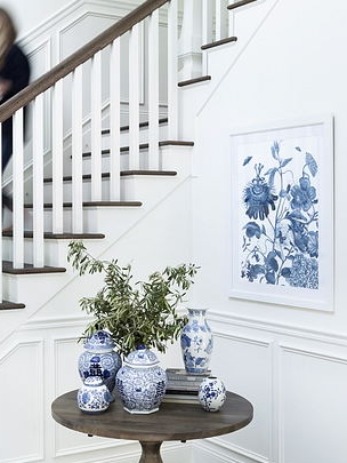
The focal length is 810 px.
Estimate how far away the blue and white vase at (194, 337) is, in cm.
332.6
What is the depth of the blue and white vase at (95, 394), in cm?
303.7
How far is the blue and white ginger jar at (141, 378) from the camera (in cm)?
301.4
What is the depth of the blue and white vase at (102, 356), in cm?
314.8
